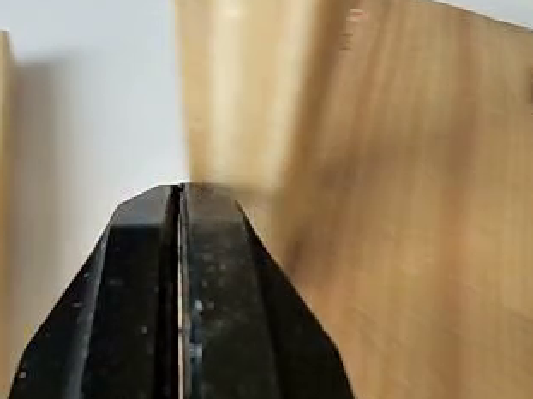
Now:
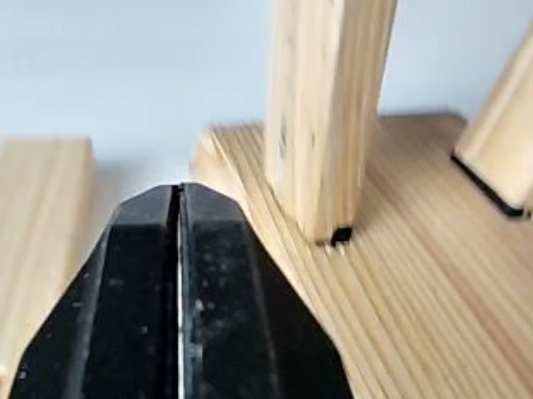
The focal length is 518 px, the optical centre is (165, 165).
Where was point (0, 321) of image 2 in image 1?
out of view
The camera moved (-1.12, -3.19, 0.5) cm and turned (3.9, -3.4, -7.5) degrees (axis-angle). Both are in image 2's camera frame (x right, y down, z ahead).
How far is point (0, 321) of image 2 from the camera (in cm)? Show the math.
Same point in image 1: out of view, so can't triangulate
Depth ~ 14.0 cm
